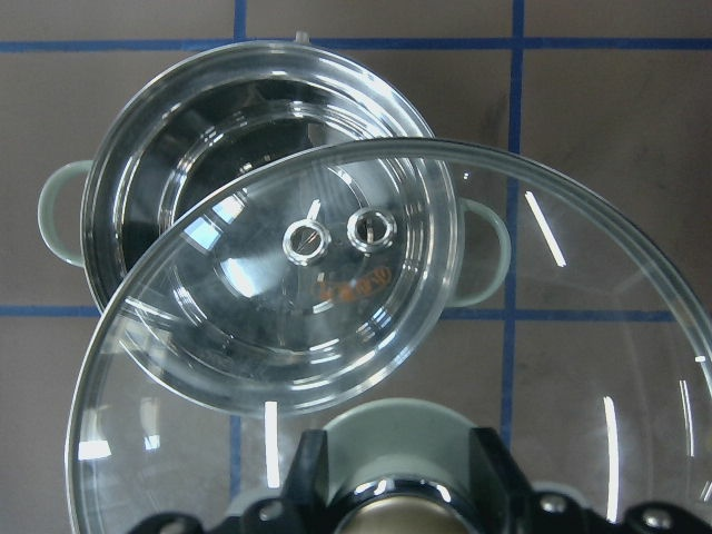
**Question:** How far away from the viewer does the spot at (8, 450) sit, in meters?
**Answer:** Somewhere near 0.470 m.

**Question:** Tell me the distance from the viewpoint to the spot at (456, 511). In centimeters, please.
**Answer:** About 12.7 cm from the camera.

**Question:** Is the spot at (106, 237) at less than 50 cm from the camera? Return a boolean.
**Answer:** True

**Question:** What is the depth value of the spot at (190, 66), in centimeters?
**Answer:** 31.7 cm, roughly.

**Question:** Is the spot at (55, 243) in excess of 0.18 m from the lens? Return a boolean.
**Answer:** True

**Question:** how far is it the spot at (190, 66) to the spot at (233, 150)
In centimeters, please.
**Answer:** I'd say 8.5 cm.

